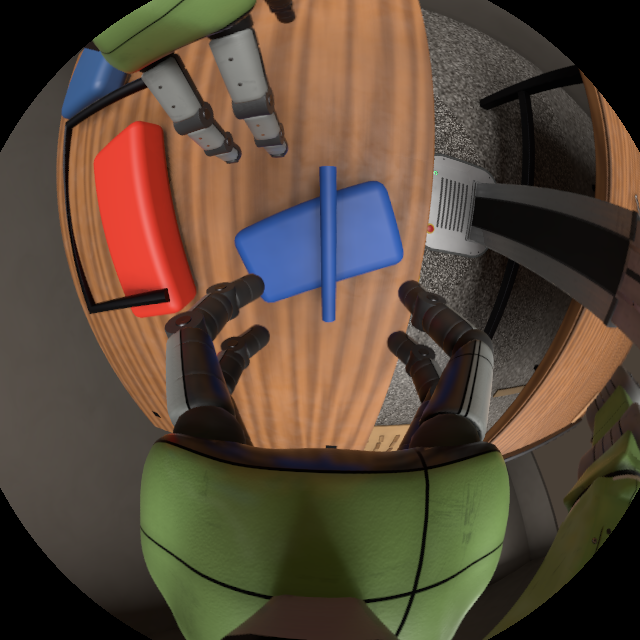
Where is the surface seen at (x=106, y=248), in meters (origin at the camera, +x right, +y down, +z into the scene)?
(-0.496, -0.166, 0.311)

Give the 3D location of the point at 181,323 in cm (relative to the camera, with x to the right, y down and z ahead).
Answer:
(-5.4, 0.1, 7.3)

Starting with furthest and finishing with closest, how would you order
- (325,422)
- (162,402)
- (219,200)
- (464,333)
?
(162,402) > (325,422) > (219,200) > (464,333)

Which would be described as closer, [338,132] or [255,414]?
[338,132]

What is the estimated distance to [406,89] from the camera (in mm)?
167

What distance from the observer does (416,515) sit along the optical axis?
20 millimetres

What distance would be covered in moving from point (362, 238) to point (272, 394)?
0.409 metres

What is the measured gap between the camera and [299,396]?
1.626 ft

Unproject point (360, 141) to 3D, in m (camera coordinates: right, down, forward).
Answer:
(0.056, -0.246, 0.225)

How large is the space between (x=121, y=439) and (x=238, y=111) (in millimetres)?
1904

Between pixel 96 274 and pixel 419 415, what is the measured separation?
27.67 inches

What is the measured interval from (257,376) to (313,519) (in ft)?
1.575

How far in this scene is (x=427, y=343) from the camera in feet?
4.701

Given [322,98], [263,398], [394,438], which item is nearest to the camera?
[322,98]

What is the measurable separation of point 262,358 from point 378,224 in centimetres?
33.6

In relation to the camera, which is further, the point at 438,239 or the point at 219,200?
the point at 438,239

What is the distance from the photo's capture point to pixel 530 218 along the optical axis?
1.317 ft

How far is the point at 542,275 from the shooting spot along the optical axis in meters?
0.391

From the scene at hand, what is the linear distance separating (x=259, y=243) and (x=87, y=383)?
4.929ft

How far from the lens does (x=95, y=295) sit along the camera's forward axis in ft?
1.244

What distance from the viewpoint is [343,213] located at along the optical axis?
9.47 inches

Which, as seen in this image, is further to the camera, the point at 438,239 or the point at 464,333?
the point at 438,239

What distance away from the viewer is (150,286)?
0.889 feet
